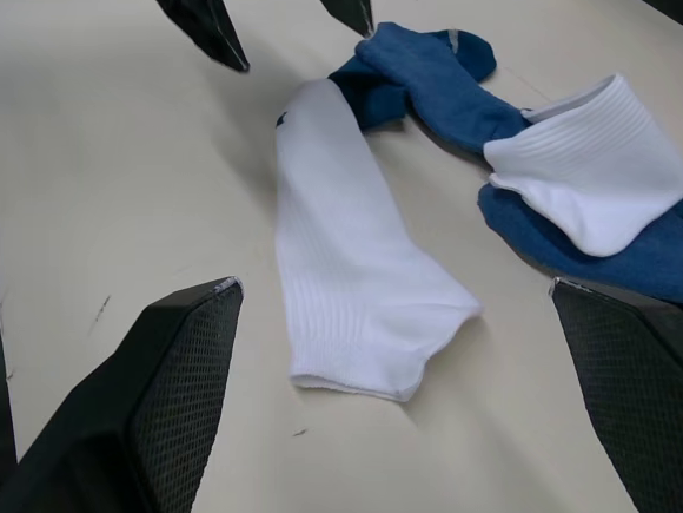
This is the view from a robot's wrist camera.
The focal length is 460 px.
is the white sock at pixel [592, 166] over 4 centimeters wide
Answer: Yep.
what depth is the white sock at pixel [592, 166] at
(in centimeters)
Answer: Approximately 26.7 centimeters.
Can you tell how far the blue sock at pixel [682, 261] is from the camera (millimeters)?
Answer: Approximately 239 millimeters.
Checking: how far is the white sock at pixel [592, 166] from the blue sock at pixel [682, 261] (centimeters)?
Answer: Approximately 7.0 centimeters.
